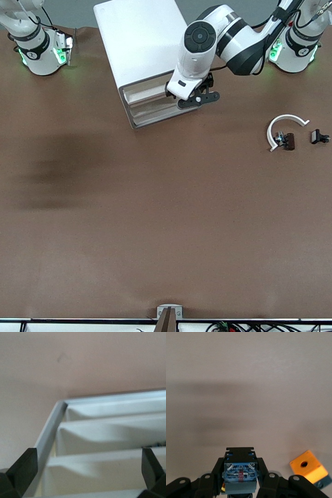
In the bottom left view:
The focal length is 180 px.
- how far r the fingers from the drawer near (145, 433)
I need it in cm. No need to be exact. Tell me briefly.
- From the fingertips, the distance to the drawer near (145, 433) comes to 13 cm.
